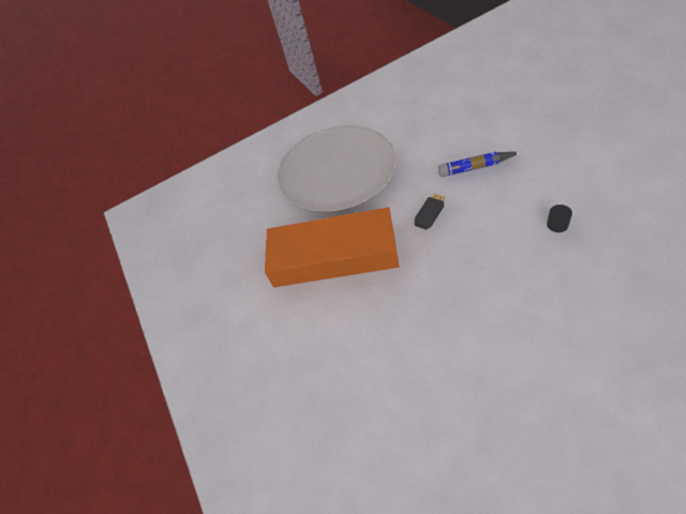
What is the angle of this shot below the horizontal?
52 degrees
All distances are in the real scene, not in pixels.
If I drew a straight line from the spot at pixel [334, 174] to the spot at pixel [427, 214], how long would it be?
5.5in
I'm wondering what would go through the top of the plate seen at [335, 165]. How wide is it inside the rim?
5.8in
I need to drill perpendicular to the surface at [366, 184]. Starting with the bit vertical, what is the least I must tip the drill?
2 degrees
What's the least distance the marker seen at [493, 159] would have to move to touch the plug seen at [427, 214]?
1.1in
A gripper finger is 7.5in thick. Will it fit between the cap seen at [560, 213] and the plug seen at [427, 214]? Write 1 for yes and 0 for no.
0
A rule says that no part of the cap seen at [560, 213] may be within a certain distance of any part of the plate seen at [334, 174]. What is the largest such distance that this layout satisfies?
6.9in
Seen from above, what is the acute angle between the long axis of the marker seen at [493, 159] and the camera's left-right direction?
8 degrees
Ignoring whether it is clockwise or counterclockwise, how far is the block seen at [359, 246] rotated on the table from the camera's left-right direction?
4 degrees
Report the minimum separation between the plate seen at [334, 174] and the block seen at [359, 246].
1.0in
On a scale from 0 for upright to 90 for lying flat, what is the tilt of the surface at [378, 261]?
0 degrees
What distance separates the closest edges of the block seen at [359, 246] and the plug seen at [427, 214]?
0.9in
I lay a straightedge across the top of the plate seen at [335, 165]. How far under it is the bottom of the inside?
0.3in
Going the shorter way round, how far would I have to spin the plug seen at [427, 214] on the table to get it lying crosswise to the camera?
57 degrees
